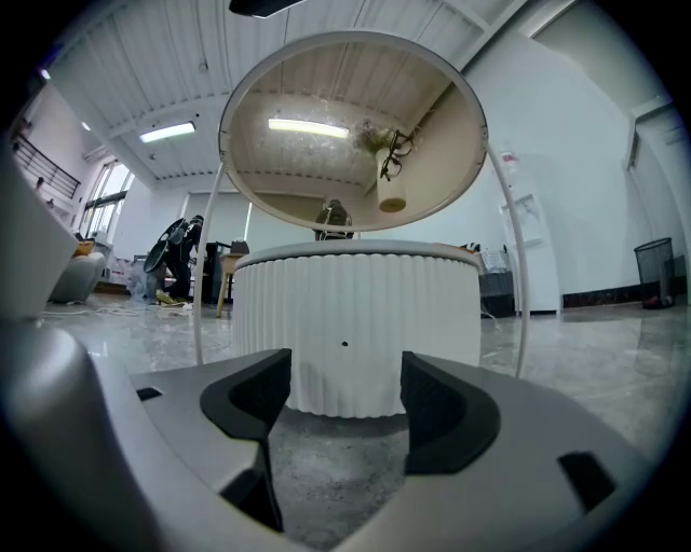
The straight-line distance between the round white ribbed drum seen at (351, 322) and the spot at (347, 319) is 0.2 in.
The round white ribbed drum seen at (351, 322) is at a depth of 5.3 in.
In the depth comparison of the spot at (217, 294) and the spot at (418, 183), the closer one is the spot at (418, 183).
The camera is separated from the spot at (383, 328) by 5.2 in.
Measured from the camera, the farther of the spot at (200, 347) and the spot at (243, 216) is the spot at (243, 216).
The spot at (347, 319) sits 5.3 in from the camera.
